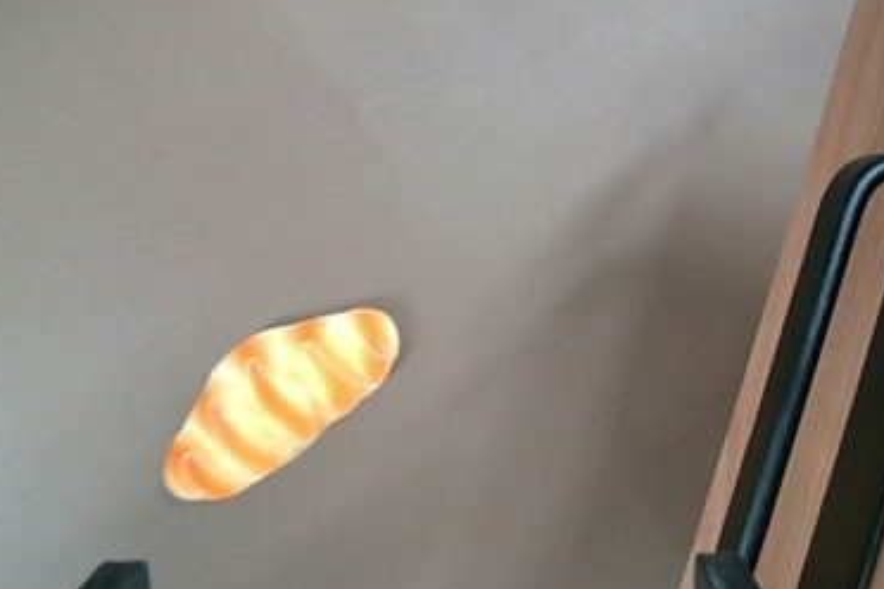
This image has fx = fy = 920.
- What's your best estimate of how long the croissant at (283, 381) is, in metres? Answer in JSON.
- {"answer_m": 0.133}
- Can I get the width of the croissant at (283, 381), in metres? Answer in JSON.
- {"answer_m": 0.061}
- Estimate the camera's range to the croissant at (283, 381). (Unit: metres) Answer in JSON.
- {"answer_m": 0.456}
